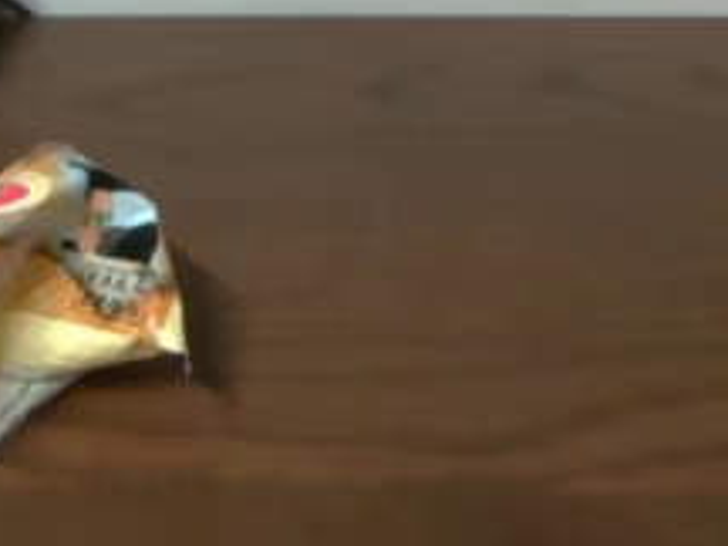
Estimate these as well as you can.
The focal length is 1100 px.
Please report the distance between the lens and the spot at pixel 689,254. 0.423 metres
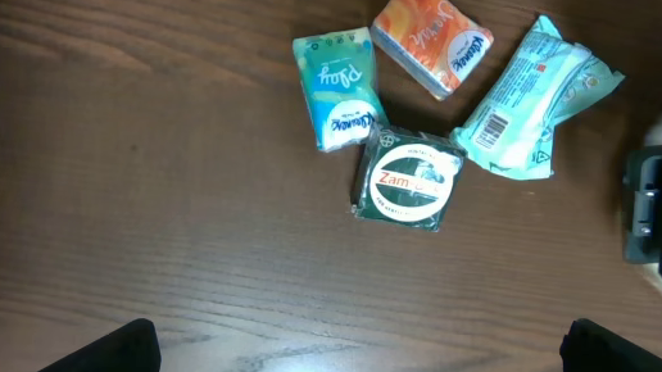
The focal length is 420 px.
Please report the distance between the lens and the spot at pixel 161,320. 0.299 metres
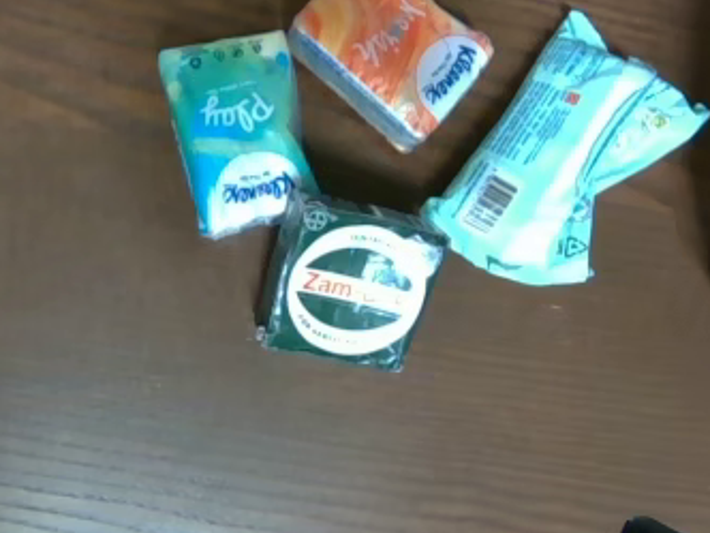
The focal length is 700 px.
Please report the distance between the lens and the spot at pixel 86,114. 0.292 metres
